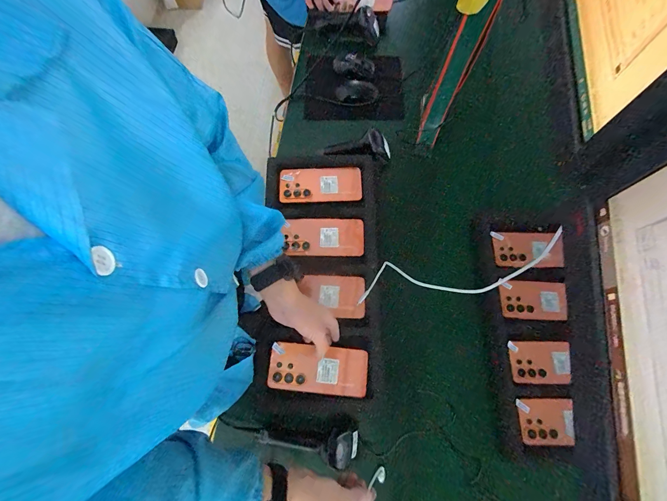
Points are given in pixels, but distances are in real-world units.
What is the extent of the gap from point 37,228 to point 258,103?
6.663 feet

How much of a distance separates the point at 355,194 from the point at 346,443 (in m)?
0.464

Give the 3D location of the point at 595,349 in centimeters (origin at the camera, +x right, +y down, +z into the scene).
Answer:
(49.5, 18.6, 56.1)

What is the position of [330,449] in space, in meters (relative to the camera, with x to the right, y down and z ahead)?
(-0.006, 0.343, 0.512)

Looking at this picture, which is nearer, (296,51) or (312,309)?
(312,309)

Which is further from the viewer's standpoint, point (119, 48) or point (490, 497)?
point (490, 497)

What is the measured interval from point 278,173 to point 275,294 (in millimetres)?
302

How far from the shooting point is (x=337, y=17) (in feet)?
2.695

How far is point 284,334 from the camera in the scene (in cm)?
53.7

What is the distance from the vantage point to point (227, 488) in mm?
360

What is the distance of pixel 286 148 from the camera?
654 millimetres

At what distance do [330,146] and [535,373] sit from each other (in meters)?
0.621

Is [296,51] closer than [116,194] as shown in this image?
No

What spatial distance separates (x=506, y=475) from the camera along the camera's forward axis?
0.527 m

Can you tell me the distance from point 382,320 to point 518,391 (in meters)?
0.309

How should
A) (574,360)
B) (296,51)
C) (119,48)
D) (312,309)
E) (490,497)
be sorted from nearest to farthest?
(119,48), (312,309), (490,497), (574,360), (296,51)

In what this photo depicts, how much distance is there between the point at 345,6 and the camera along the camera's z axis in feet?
2.714

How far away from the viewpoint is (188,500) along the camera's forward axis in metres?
0.335

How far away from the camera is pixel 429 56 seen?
2.907 feet

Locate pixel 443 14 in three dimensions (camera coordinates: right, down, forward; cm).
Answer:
(29.4, -63.5, 79.9)

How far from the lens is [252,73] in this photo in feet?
5.978

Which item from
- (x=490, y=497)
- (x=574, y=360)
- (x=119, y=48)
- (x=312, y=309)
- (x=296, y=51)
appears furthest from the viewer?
(x=296, y=51)

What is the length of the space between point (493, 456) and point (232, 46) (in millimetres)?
2184
